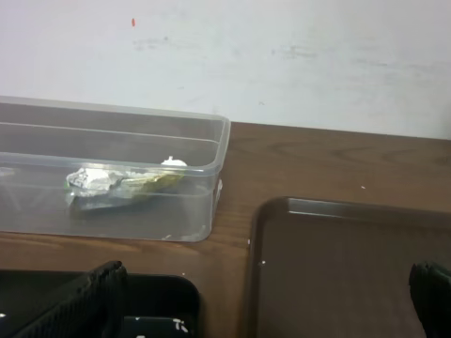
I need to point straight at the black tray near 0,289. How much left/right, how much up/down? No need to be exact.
21 cm left and 11 cm down in the gripper's frame.

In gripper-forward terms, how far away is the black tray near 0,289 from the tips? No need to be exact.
About 10 cm along the axis.

